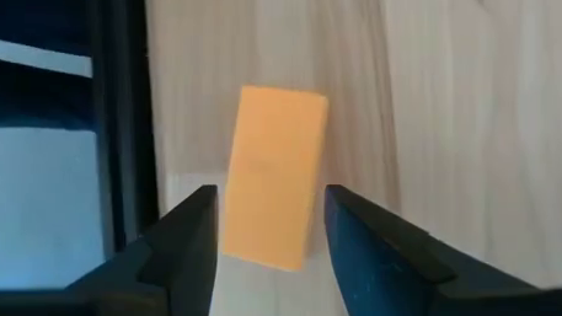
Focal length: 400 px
For this image, determine the depth of the spot at [389, 223]. No need to be exact. Spell it out.
Three inches
Estimate the distance between the camera and the spot at [245, 55]. No need to be exact. Spell it out.
Six inches
How far is the spot at [368, 207] from me, looking through this camera? No need to be exact. Spell it out.
Four inches
For this image, determine the depth of the spot at [485, 221]. No need to be exact. Spell it out.
Five inches
Give me the range from the camera to the spot at [317, 308]. No need to be exact. Spell it out.
Six inches
Find the distance between the spot at [499, 7] and the camera. No need to be exact. Spell it out.
Five inches
Less than 12 inches between the lens and the spot at [478, 73]?
Yep
